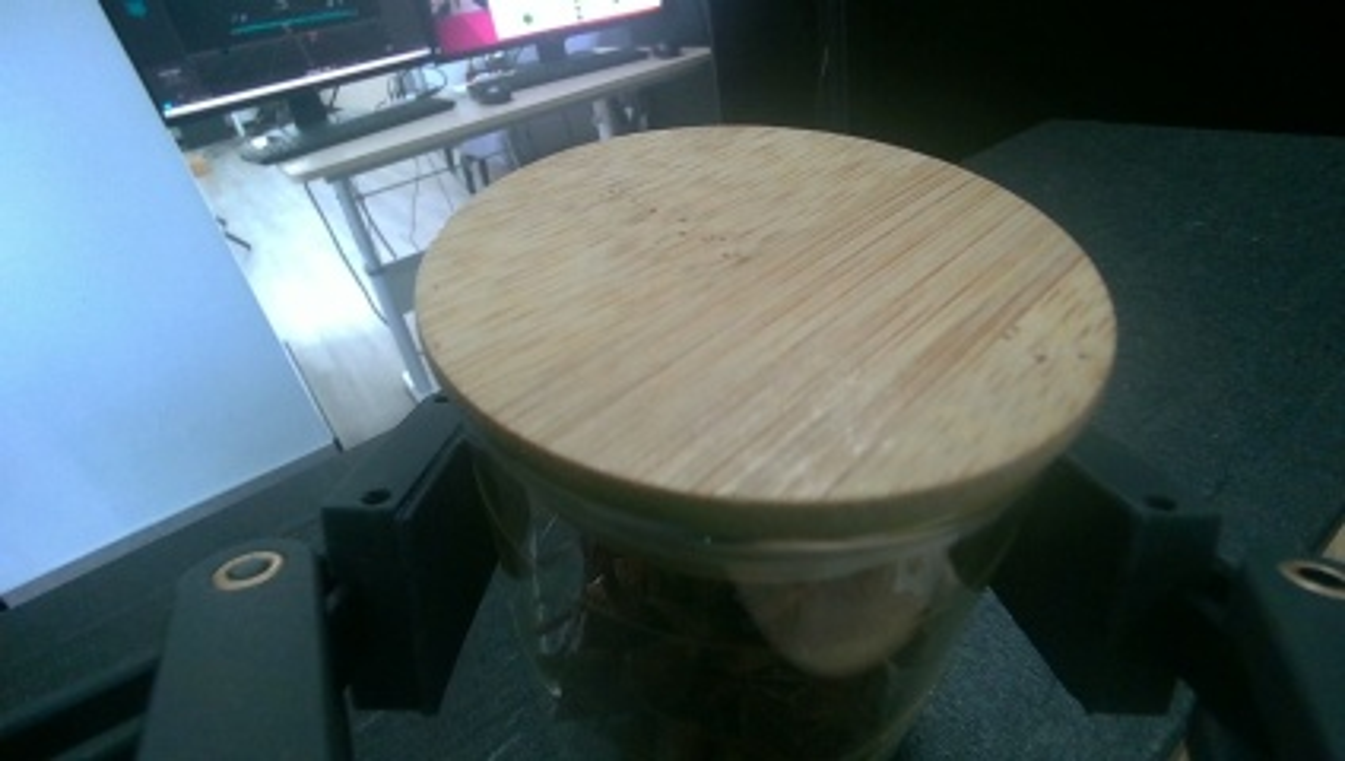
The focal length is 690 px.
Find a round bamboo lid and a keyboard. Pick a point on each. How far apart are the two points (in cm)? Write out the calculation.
Round bamboo lid: pixel (769, 328), depth ≈ 6.7 cm
Keyboard: pixel (334, 134), depth ≈ 147.8 cm
Gap in the image plane ≈ 90.8 cm
Depth gap = 147.8 - 6.7 = 141.1 cm
Total distance = √(gap in the image plane² + depth gap²) = √(90.8² + 141.1²) = 167.8 cm
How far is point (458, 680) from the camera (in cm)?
14.0
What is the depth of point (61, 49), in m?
1.169
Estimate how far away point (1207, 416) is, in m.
0.171
